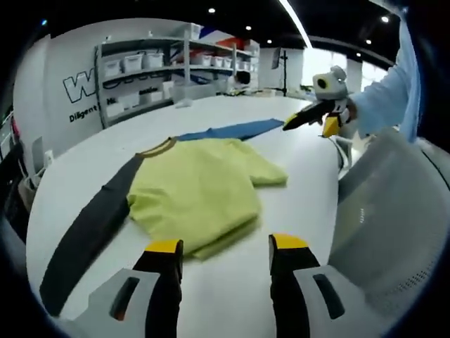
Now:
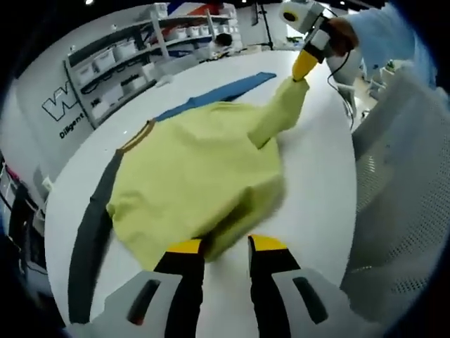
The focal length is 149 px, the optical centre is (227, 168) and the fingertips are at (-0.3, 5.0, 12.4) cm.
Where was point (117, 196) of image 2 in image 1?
[137, 191]
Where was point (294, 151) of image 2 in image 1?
[290, 190]
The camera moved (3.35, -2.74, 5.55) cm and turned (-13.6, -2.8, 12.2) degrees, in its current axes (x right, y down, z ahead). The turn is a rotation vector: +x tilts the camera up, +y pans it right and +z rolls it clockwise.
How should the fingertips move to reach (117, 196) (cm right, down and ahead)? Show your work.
Match in image 1: (137, 191)
Lens distortion: too large to triangulate
Depth by eye ~ 19.0 cm
Right of the camera ~ -17.9 cm
Down from the camera ~ 4.6 cm
Offset = (right, down, depth) - fingertips = (-17.9, 4.6, 19.0) - (-0.3, 5.0, 12.4) = (-17.6, -0.4, 6.6) cm
Between the fingers? no
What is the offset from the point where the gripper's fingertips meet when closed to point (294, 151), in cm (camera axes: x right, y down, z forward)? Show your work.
Match in image 1: (290, 190)
Lens distortion: too large to triangulate
Depth by eye ~ 18.7 cm
Right of the camera ~ 9.1 cm
Down from the camera ~ -2.4 cm
Offset = (right, down, depth) - fingertips = (9.1, -2.4, 18.7) - (-0.3, 5.0, 12.4) = (9.4, -7.4, 6.3) cm
Between the fingers? no
